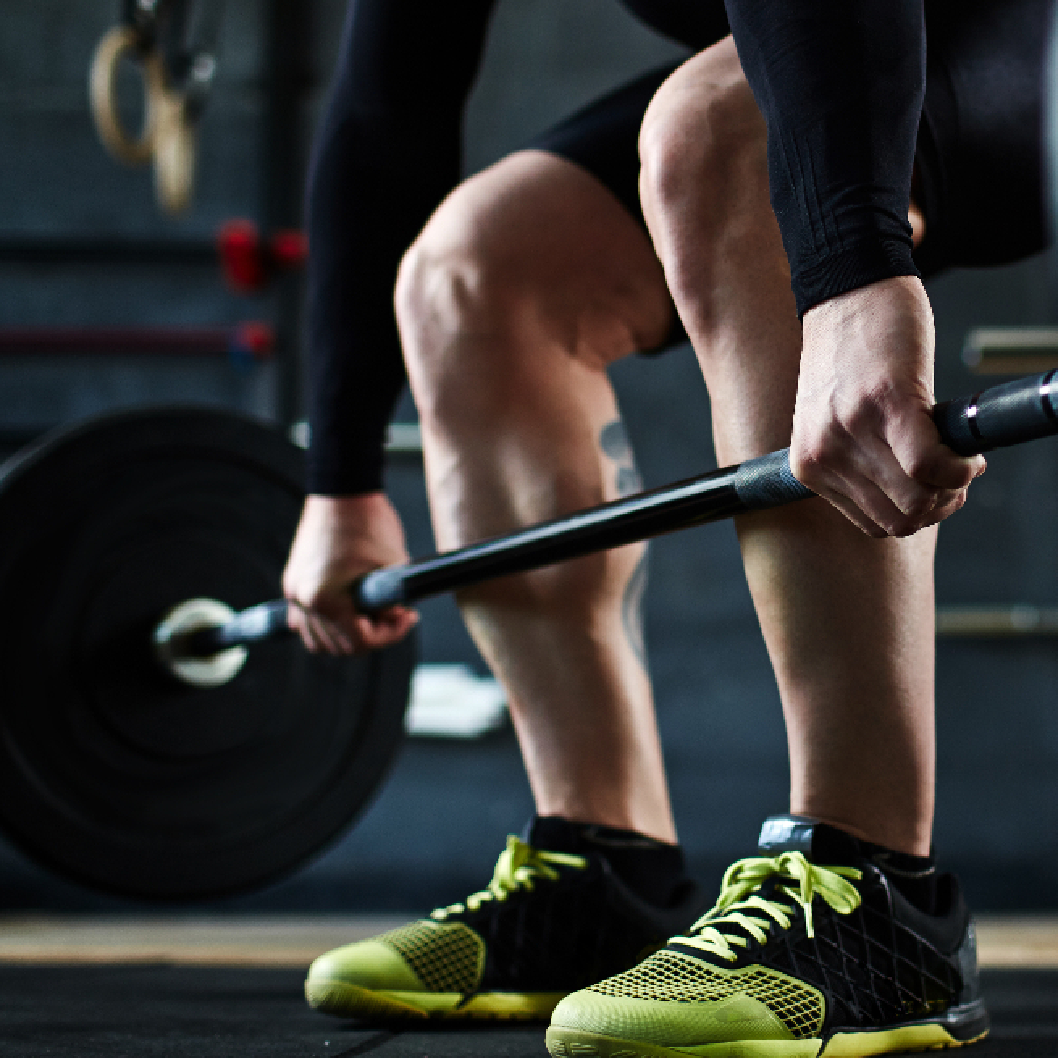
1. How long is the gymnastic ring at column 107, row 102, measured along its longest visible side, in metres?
~0.190 metres.
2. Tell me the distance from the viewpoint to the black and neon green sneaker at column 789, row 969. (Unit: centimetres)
~144.4 centimetres.
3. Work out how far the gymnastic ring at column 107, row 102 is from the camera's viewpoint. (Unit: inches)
~118.5 inches.
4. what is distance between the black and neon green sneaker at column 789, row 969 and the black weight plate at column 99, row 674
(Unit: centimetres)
~106.6 centimetres.
